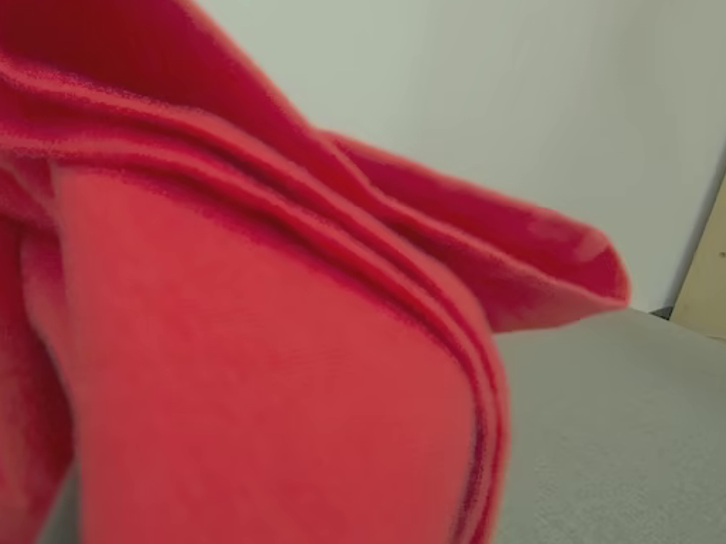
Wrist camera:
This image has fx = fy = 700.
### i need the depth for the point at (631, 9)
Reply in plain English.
From the viewpoint of this photo, the point at (631, 9) is 118.7 centimeters away.

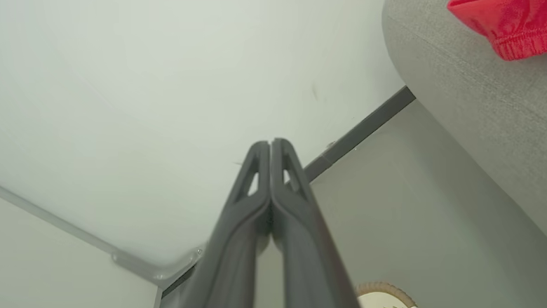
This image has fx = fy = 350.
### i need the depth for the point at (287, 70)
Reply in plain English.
From the viewpoint of this photo, the point at (287, 70) is 78.9 centimeters away.

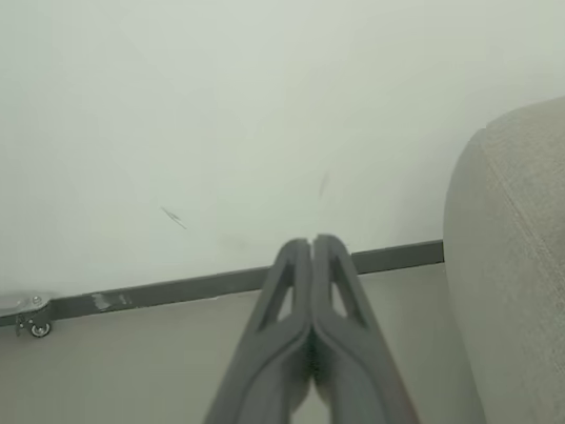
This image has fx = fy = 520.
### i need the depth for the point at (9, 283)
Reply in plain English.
From the viewpoint of this photo, the point at (9, 283) is 101.5 centimeters away.

